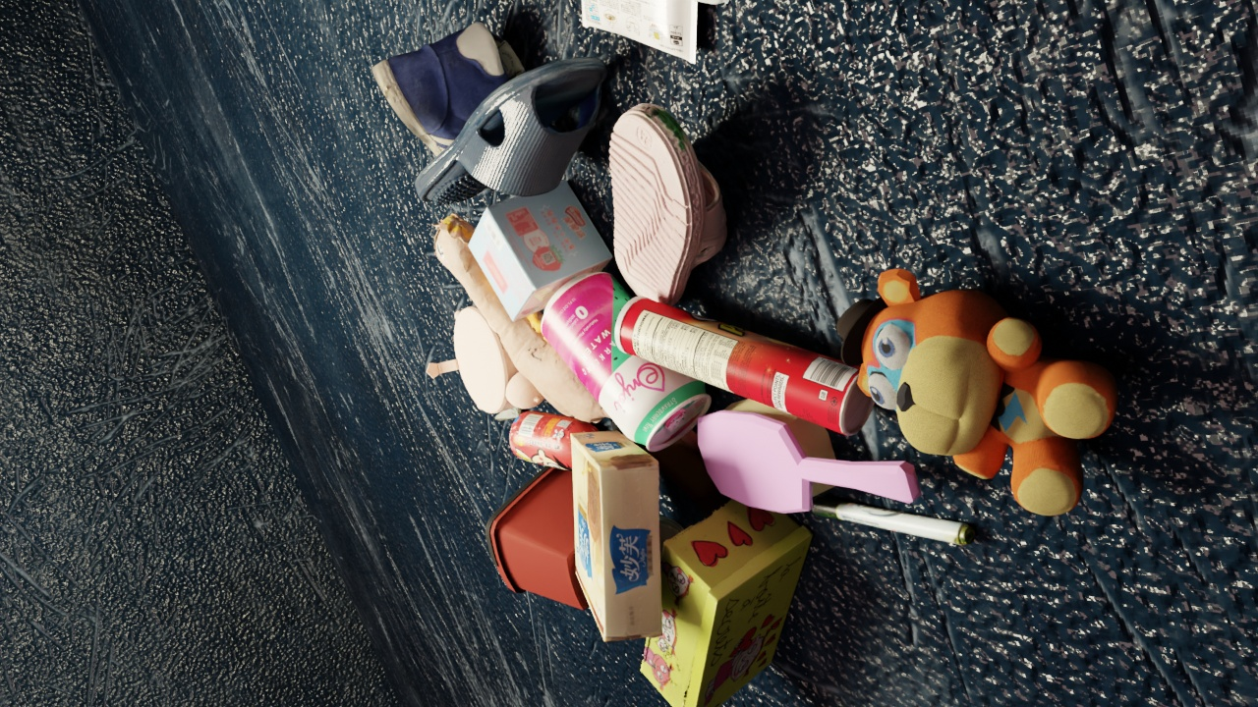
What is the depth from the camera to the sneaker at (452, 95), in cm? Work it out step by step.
Opposite edges: (400, 119), (489, 31)
Physical size across the line of sight ≈ 12.6 cm
Size in the image = √((489 - 400)² + (119 - 31)²) = 125 px
Focal length ≈ 900 px
Distance = focal length · physical size / size in the image = 900 · 12.6 / 125 = 90.7 cm
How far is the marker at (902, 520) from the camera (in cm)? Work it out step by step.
Opposite edges: (812, 507), (973, 536)
Physical size across the line of sight ≈ 12.6 cm
Size in the image = √((973 - 812)² + (536 - 507)²) = 164 px
Distance = focal length · physical size / size in the image = 900 · 12.6 / 164 = 69.1 cm
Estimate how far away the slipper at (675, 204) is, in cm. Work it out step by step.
Opposite edges: (659, 106), (669, 305)
Physical size across the line of sight ≈ 15.9 cm
Size in the image = √((669 - 659)² + (305 - 106)²) = 199 px
Distance = focal length · physical size / size in the image = 900 · 15.9 / 199 = 71.9 cm
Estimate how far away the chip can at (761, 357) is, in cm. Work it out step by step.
Opposite edges: (620, 315), (871, 410)
Physical size across the line of sight ≈ 21.0 cm
Size in the image = √((871 - 620)² + (410 - 315)²) = 268 px
Distance = focal length · physical size / size in the image = 900 · 21.0 / 268 = 70.5 cm
